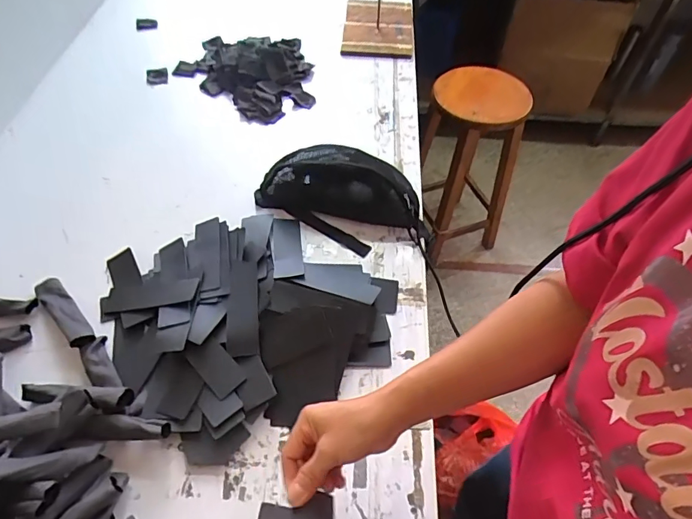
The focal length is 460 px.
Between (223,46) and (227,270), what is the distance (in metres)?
0.66

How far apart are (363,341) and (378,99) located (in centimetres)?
61.7

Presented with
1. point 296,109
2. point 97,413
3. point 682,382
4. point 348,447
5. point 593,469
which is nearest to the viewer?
point 682,382

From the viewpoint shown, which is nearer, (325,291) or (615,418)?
(615,418)

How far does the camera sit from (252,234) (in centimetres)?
78.6

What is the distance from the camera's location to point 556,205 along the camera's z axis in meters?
2.02

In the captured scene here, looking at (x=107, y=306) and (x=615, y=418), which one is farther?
(x=107, y=306)

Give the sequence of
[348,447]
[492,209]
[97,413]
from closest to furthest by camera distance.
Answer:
[348,447] < [97,413] < [492,209]

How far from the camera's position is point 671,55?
6.501 feet

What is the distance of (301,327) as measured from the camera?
2.144 ft

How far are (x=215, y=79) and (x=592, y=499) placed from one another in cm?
104.0

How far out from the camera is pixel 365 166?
808mm

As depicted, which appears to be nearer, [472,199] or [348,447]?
[348,447]

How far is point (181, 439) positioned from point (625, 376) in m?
0.52

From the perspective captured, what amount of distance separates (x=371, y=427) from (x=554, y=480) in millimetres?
157

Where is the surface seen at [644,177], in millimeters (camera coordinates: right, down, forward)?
(223, -61, 347)

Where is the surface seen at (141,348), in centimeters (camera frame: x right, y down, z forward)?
(-29.2, 12.6, 66.1)

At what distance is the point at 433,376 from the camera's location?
442 millimetres

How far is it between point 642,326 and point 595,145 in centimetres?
218.6

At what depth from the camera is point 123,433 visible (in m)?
0.58

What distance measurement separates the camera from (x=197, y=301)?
0.70m

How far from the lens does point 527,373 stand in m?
0.44

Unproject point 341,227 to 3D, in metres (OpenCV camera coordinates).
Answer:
(-0.009, -0.058, 0.835)
